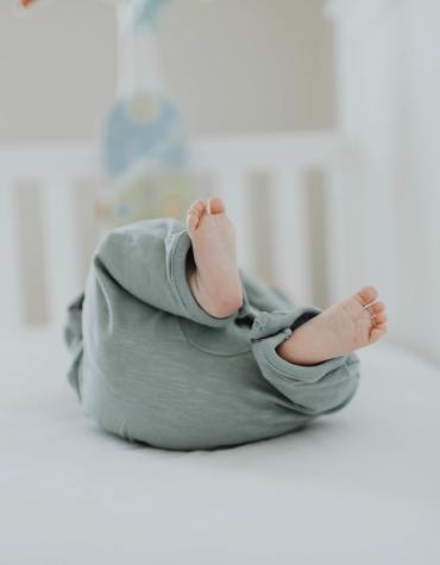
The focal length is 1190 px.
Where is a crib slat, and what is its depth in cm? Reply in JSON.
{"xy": [61, 245], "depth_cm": 186.0}
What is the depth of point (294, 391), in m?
1.022
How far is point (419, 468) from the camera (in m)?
0.950
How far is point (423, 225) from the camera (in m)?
1.485
